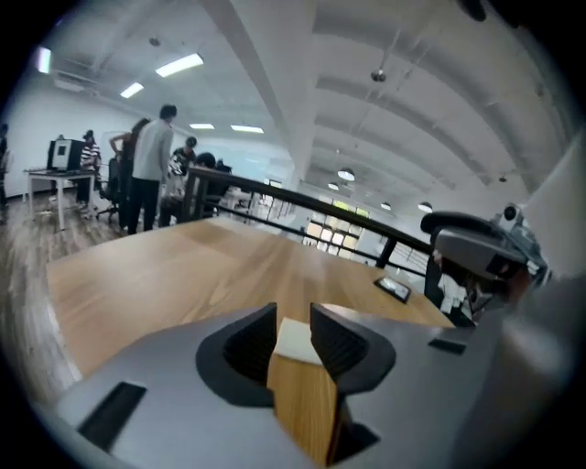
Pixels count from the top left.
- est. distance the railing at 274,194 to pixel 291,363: 81.4 centimeters
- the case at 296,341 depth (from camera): 20.0 centimeters
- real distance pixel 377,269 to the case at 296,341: 67.4 centimeters
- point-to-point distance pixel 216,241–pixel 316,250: 46.9 centimeters
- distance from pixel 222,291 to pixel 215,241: 26.7 centimeters
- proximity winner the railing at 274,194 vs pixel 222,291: Pixel 222,291
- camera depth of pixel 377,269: 68.9 centimeters
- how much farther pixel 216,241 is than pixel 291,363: 31.4 centimeters
